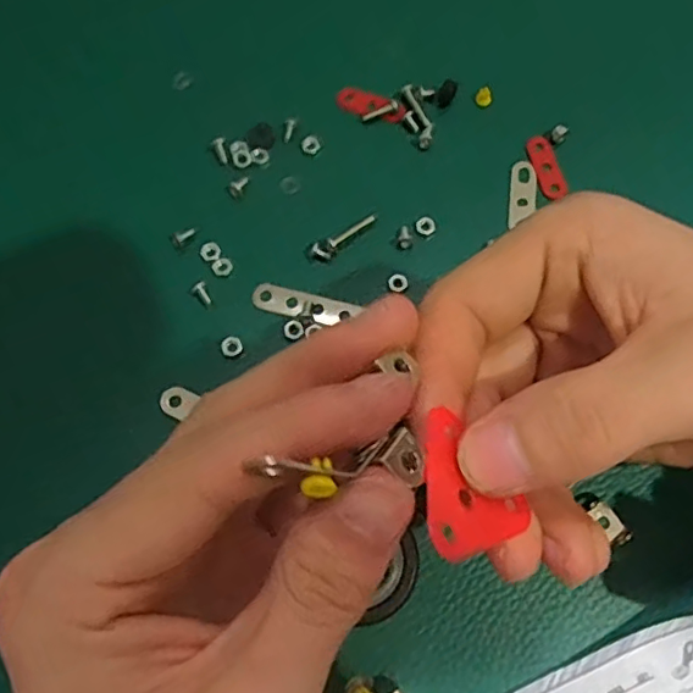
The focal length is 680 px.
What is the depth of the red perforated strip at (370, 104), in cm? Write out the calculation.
Edges: (335, 95), (404, 116)
True size ≈ 2.9 cm
Apparent size = √((404 − 335)² + (116 − 95)²) = 72 px
Distance from the camera = focal length × true size ÷ apparent size = 680 × 2.9 ÷ 72 = 27.4 cm
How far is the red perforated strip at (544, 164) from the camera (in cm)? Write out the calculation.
Edges: (534, 136), (558, 200)
True size ≈ 2.7 cm
Apparent size = √((558 − 534)² + (200 − 136)²) = 68 px
Distance from the camera = focal length × true size ÷ apparent size = 680 × 2.7 ÷ 68 = 27.0 cm
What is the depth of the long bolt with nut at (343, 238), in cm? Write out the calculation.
Edges: (307, 254), (377, 220)
True size ≈ 3.0 cm
Apparent size = √((377 − 307)² + (254 − 220)²) = 78 px
Distance from the camera = focal length × true size ÷ apparent size = 680 × 3.0 ÷ 78 = 26.2 cm
